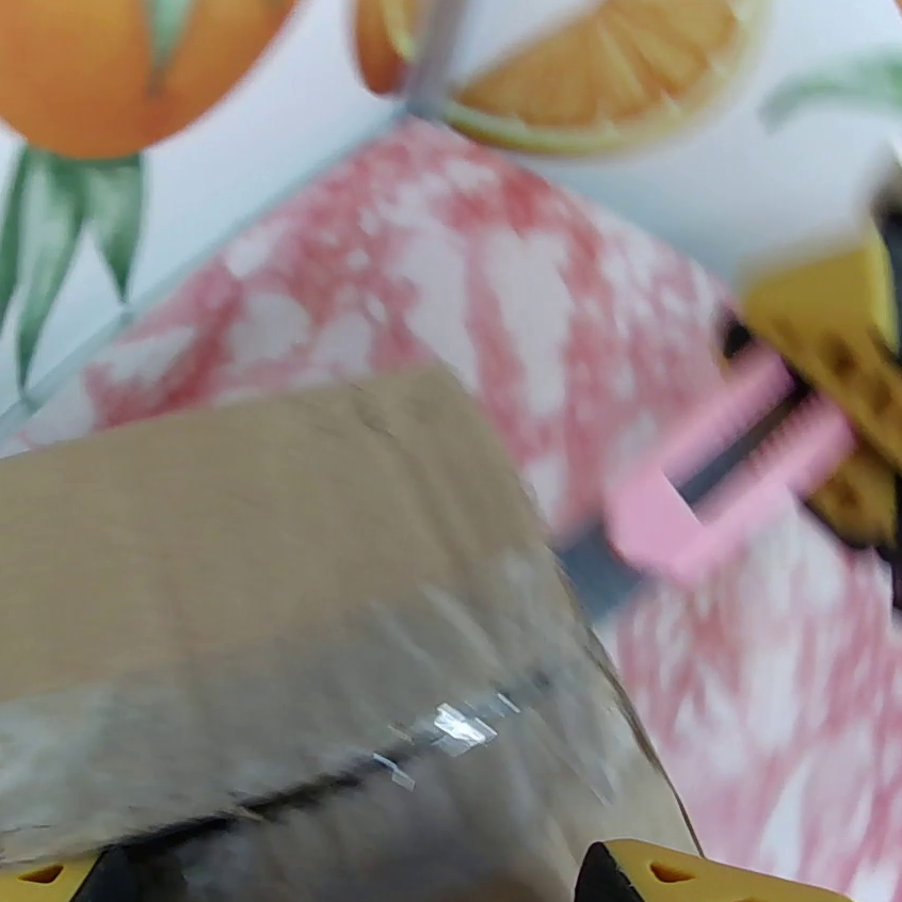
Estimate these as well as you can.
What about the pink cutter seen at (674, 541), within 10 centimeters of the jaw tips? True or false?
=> true
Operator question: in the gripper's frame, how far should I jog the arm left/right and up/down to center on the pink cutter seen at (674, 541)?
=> right 6.4 centimeters, then up 2.6 centimeters
